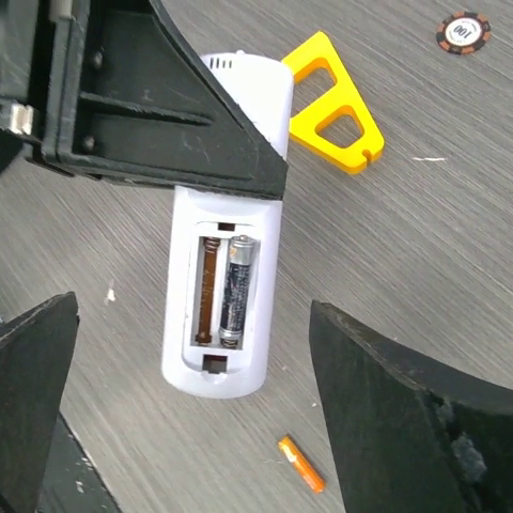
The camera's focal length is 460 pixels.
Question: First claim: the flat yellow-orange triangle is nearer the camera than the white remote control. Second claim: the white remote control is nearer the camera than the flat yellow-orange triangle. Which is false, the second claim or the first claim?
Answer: The first claim

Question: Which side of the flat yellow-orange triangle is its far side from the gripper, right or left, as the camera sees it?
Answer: Right

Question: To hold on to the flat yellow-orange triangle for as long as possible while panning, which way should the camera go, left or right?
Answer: Right

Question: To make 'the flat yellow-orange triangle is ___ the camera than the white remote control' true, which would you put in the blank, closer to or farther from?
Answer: Farther from

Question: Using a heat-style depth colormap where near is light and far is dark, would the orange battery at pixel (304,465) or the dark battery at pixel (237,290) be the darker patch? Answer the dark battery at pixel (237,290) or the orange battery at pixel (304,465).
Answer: The orange battery

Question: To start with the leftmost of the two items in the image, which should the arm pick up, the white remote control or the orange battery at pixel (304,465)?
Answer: The white remote control

